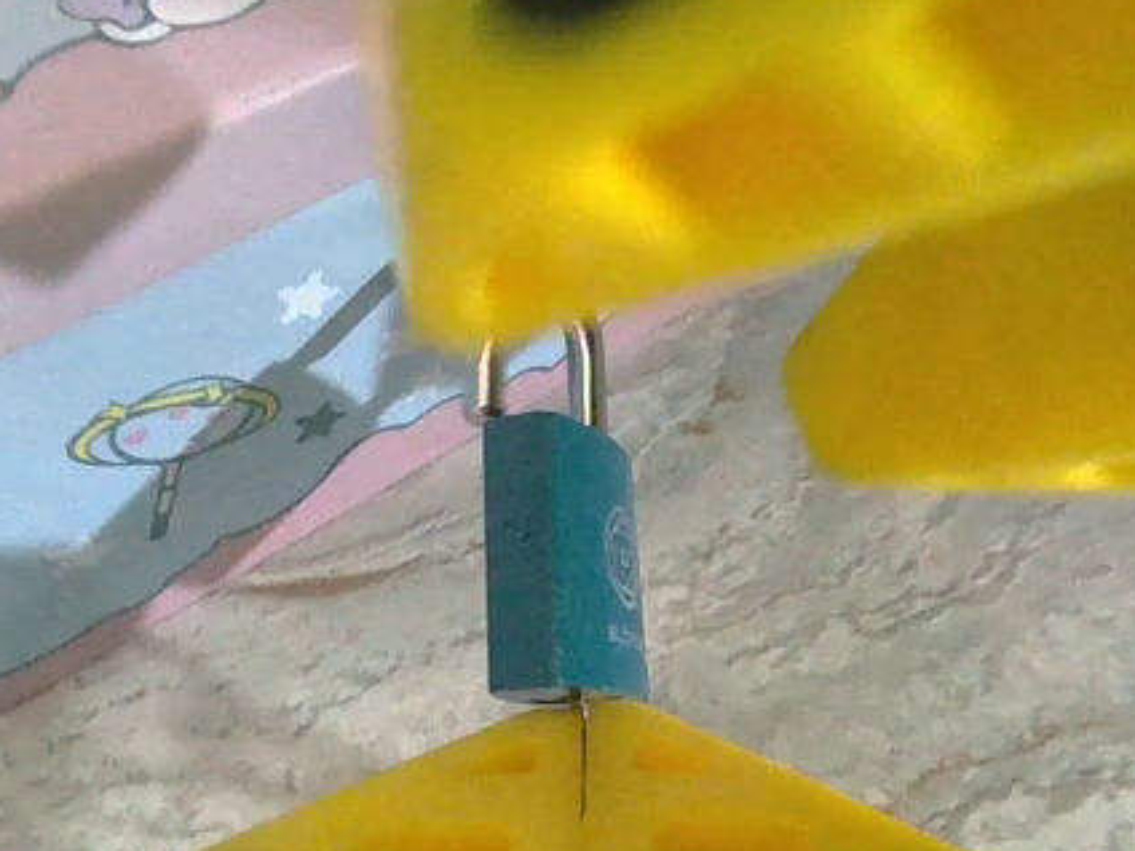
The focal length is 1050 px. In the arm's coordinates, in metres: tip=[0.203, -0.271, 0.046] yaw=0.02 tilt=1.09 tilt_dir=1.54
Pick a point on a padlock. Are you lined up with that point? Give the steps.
Padlock: at (566, 638)
Spot straight below the gripper: (567, 761)
Error right in the picture ≈ -0.001 m
Error up in the picture ≈ 0.006 m
Picture right, in the arm's axes = (cos(yaw), sin(yaw)) = (cos(0.02), sin(0.02)) = (1.000, 0.020)
Picture up, in the arm's axes = (-sin(yaw), cos(yaw)) = (-0.020, 1.000)
Move = error right × picture right + error up × picture up = -0.001 × (1.000, 0.020) + 0.006 × (-0.020, 1.000) = (-0.001, 0.006) m
Goal = tip + move = (0.203, -0.271) + (-0.001, 0.006) = (0.202, -0.265) m
Distance to move = √((-0.001)² + 0.006²) = 0.006 m
Lined up (within 0.02 m)? 0.006 < 0.02, so yes
